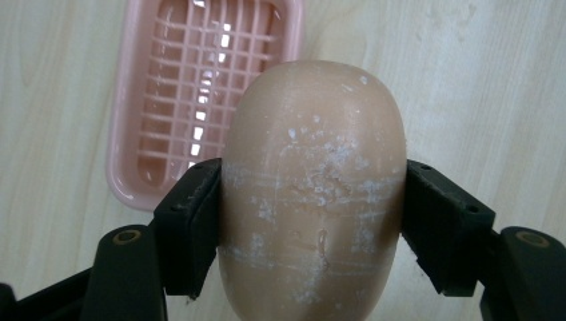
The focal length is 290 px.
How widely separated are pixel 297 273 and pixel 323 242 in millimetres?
11

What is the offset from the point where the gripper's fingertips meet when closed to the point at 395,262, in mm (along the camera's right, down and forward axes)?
(56, 52, 55)

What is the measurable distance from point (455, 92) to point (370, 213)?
4.98 inches

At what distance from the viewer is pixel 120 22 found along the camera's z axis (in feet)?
0.551

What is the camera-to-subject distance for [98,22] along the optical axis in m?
0.168

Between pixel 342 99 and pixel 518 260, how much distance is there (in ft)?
0.166

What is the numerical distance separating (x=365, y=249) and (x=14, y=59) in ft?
0.726

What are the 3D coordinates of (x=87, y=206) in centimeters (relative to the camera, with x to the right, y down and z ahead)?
(-11.8, 2.8, 17.3)

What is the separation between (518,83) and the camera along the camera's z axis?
163mm

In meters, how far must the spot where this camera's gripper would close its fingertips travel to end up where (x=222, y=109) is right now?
0.069

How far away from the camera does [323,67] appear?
8.1 centimetres

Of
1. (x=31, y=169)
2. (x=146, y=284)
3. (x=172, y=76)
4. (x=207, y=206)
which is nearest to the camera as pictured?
(x=146, y=284)

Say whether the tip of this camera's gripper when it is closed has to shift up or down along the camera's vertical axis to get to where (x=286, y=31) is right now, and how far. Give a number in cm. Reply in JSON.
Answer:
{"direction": "up", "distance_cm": 6.7}

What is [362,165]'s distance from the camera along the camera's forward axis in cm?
7.4

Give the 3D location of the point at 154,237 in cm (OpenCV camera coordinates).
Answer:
(-2.9, 1.7, 6.5)

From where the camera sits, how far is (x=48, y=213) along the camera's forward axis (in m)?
0.174

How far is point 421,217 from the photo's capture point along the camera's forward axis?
3.19 inches

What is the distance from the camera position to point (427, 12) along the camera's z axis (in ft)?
0.534

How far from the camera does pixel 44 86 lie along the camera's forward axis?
0.562 feet

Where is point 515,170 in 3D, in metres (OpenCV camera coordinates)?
(0.133, 0.006, 0.164)

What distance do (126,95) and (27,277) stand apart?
0.137 m

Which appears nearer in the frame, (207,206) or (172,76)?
(207,206)

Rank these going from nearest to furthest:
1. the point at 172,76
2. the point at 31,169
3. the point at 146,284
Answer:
the point at 146,284
the point at 172,76
the point at 31,169

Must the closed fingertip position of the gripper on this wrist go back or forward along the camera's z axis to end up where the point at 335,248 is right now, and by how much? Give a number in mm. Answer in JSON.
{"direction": "back", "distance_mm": 38}

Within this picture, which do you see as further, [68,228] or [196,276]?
[68,228]

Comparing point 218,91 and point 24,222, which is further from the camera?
point 24,222

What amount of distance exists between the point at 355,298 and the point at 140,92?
0.439 ft
